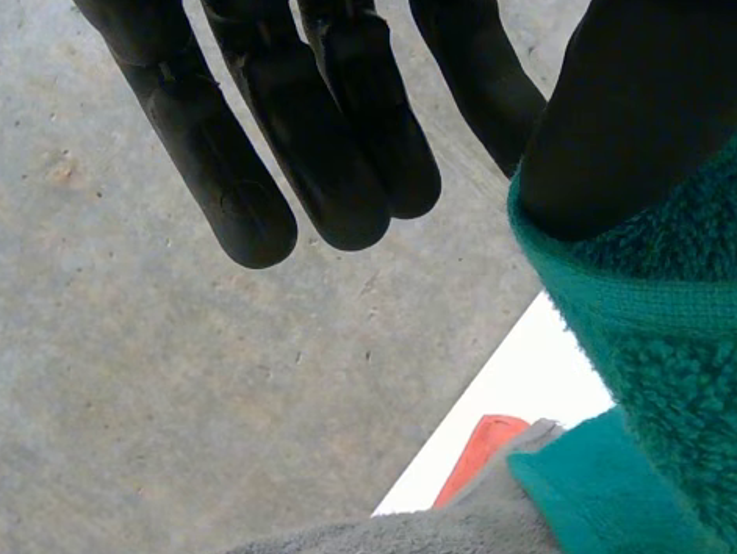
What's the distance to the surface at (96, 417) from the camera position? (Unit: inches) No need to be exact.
Maybe 22in.
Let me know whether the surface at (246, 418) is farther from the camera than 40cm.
yes
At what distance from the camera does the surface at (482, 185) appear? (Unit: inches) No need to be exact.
Around 24in.
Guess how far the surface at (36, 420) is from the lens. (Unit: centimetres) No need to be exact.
It's 54cm away.
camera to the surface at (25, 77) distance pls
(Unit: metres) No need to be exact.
Maybe 0.53m.
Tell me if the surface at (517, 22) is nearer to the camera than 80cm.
yes
